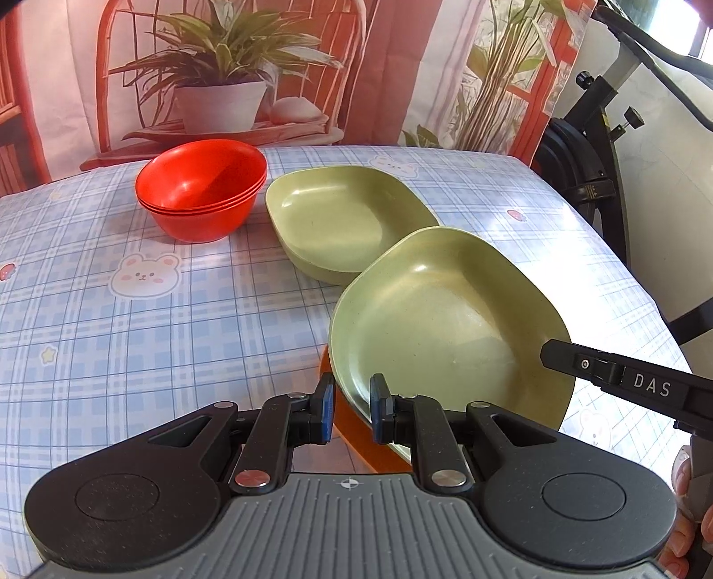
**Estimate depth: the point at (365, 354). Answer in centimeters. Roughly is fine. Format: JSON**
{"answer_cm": 18}

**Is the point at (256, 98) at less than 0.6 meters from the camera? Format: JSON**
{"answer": true}

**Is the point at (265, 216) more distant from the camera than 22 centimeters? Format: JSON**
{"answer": true}

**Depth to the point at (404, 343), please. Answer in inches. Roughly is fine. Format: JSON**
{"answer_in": 8}

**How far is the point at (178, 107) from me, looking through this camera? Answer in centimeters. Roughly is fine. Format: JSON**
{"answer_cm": 40}

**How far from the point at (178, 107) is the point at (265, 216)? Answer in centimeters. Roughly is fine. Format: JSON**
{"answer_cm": 30}

